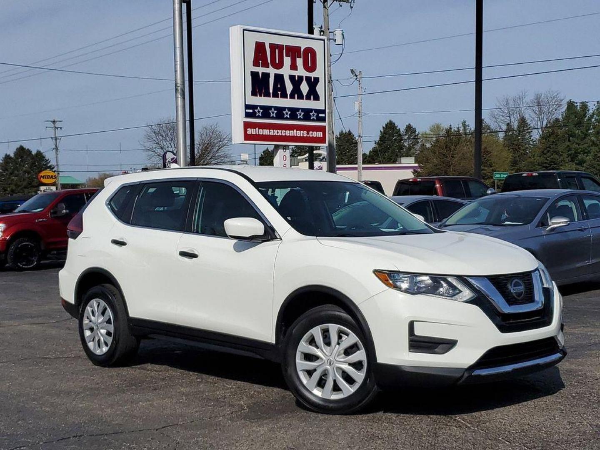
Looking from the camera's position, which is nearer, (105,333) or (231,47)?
(105,333)

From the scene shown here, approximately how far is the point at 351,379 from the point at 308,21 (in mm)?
24327

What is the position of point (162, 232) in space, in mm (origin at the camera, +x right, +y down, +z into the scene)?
(-1162, 62, 6641)

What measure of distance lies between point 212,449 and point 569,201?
8.28 meters

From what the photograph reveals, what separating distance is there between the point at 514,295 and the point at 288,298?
155 cm

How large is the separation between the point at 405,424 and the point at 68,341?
4.78m

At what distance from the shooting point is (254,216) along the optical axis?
20.1 feet

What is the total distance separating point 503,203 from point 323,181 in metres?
5.70

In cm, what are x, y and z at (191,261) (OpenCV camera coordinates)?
(-87, 29, 628)

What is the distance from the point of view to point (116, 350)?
7.02 m

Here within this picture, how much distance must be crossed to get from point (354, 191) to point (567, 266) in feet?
17.8

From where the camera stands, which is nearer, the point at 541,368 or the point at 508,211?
the point at 541,368

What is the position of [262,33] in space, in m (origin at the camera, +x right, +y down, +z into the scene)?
(-0.75, -3.86, 15.87)

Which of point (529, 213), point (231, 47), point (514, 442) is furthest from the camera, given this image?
point (231, 47)

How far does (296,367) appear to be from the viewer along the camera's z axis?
5516 mm

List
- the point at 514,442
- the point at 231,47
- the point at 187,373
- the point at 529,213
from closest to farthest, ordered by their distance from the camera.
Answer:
the point at 514,442 → the point at 187,373 → the point at 529,213 → the point at 231,47

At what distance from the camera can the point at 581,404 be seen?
18.3 ft

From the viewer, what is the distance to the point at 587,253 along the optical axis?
11227 millimetres

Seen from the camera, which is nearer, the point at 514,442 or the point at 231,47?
the point at 514,442

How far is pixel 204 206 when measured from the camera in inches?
256

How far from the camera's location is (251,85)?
15.7m

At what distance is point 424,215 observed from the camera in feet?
52.2

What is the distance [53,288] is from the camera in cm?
1447
